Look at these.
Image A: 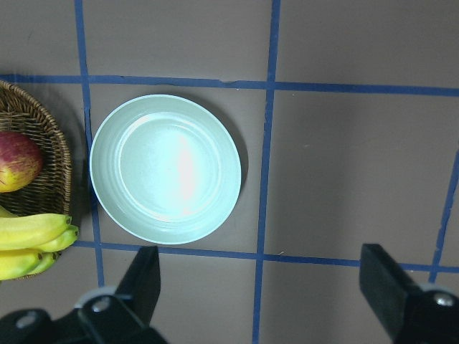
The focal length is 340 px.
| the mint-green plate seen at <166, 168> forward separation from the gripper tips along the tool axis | 0.283 m |
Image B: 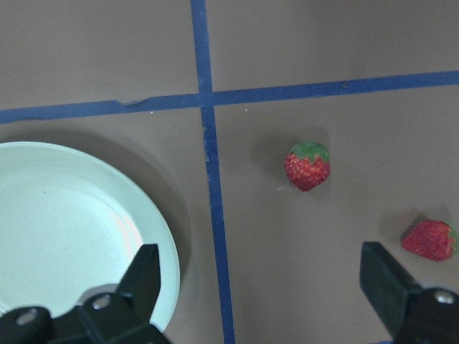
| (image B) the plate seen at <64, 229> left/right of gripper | Left |
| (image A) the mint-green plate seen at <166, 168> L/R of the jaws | Left |
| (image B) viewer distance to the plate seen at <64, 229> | 0.255 m |
